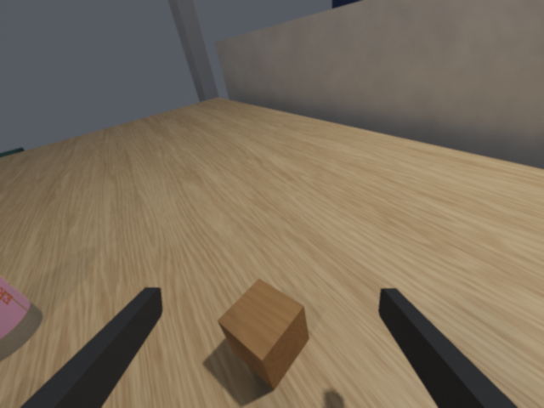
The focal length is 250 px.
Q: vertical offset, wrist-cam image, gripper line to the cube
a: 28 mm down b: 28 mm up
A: a: 28 mm down
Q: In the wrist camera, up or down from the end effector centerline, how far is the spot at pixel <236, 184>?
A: 17 mm up
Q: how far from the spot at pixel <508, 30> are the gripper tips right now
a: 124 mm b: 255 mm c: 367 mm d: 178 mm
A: c: 367 mm
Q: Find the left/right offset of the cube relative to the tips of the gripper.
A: 2 mm left
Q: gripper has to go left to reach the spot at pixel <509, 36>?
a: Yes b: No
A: b: No
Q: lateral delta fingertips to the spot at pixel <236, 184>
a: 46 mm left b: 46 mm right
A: a: 46 mm left
